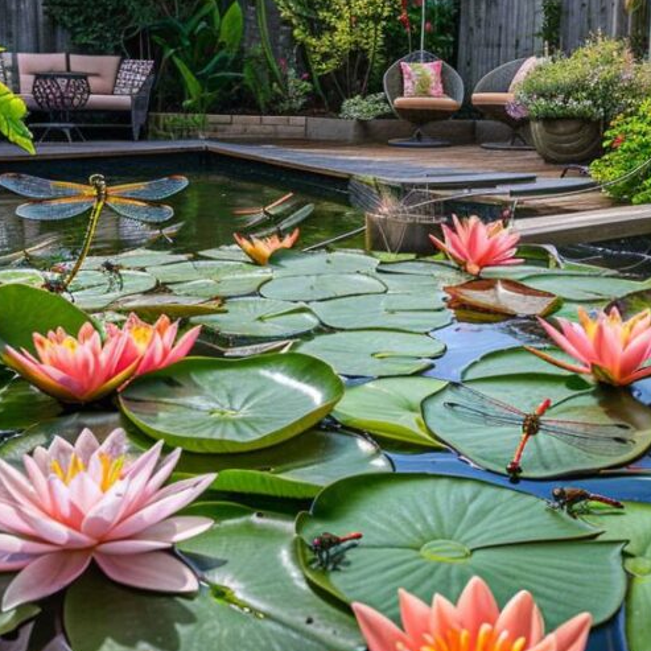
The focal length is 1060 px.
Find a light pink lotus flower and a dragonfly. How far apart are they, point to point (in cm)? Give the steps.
Light pink lotus flower: at (78, 516), depth ≈ 54.2 cm
Dragonfly: at (538, 425), depth ≈ 70.3 cm
Offset across the image ≈ 27.0 cm
Depth offset = 70.3 − 54.2 = 16.1 cm
Total distance = √(offset across the image² + depth offset²) = √(27.0² + 16.1²) = 31.4 cm
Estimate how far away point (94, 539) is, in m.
0.547
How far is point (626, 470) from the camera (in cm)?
67.7
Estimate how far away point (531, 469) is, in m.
0.665
